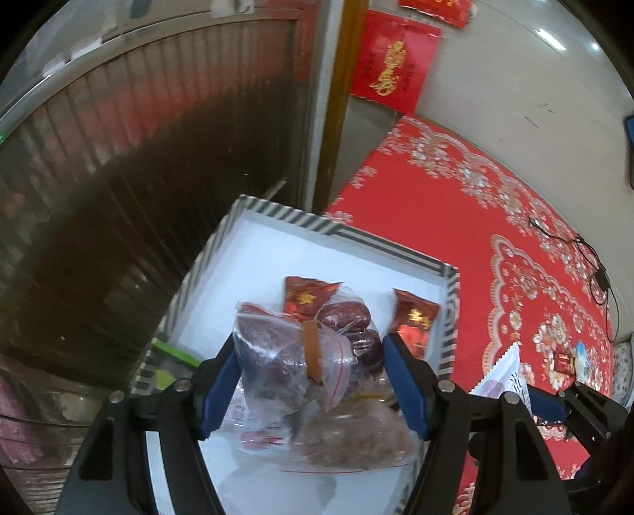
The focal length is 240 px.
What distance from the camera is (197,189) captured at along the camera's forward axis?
0.315 metres

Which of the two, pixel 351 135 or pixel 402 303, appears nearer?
pixel 402 303

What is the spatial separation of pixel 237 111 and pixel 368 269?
0.993ft

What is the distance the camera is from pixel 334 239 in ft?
0.741

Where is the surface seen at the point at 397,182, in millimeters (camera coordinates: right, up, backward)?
(117, 127, -308)

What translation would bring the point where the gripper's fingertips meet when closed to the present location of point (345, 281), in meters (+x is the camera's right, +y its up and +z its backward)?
(0.030, 0.027, -0.092)

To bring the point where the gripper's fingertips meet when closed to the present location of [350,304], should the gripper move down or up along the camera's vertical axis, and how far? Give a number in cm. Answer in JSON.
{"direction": "up", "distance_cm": 2.0}

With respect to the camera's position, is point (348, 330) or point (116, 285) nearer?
point (348, 330)

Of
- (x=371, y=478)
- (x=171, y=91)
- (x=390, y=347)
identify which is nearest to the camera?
(x=390, y=347)

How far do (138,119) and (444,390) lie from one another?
316 mm

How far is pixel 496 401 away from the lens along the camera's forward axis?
0.198ft

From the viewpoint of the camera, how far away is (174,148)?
236 mm

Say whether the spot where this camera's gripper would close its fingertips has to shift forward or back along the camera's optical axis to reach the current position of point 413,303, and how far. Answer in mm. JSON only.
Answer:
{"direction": "forward", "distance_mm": 59}

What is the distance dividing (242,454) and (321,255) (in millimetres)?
190

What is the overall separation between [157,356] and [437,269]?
0.810 feet

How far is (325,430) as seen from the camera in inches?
4.73

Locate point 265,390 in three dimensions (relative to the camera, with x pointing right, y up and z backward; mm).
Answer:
(-21, -52, -97)

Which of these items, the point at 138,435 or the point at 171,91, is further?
the point at 171,91

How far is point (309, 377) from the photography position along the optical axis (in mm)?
93

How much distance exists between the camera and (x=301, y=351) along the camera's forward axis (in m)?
0.092

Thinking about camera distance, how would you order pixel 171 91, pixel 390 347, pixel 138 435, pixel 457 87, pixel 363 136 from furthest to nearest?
pixel 363 136 > pixel 457 87 > pixel 171 91 > pixel 390 347 > pixel 138 435

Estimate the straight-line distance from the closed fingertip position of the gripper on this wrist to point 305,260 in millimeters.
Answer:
108

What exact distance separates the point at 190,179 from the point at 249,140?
0.139 metres

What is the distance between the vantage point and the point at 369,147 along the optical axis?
0.624 meters

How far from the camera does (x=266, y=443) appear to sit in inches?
5.57

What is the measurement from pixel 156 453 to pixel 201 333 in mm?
119

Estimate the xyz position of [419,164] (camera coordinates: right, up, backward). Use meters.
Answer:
(0.172, 0.177, -0.341)
